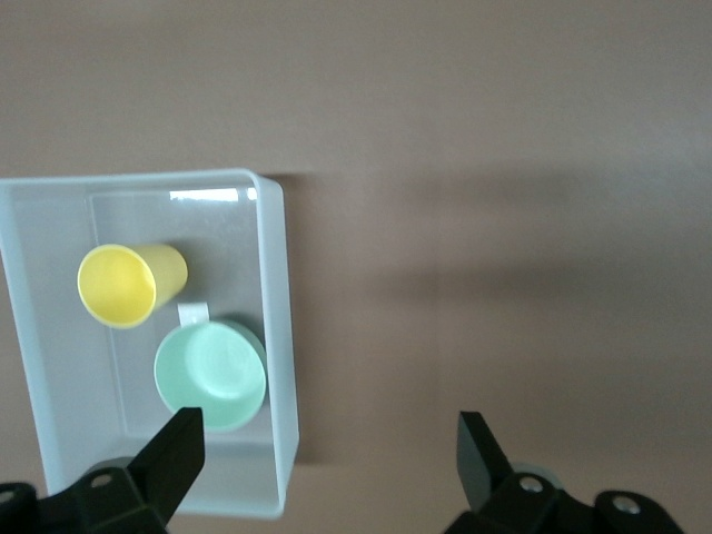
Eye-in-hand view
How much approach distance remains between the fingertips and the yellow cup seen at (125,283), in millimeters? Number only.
279

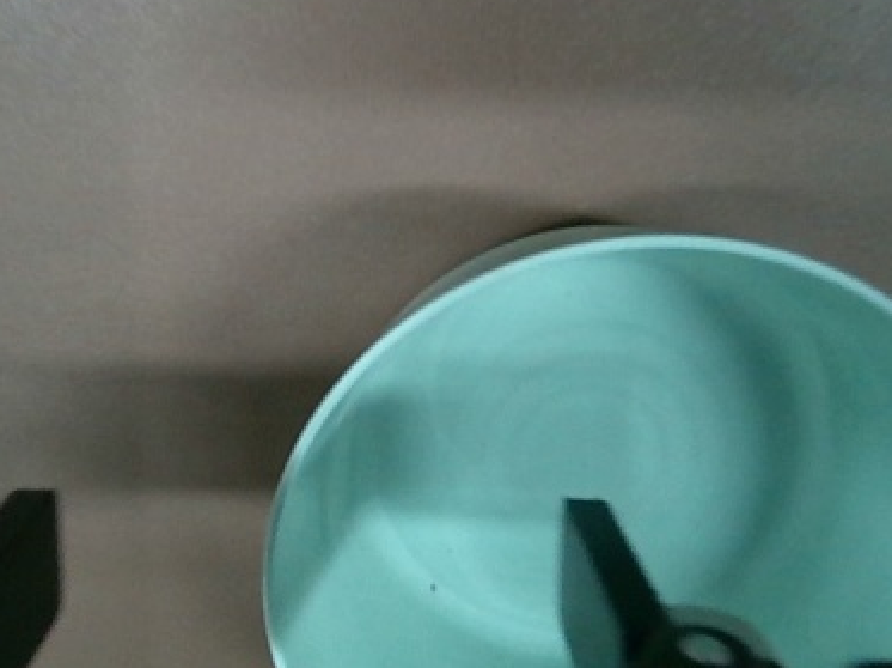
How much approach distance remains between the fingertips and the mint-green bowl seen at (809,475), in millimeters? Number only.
19

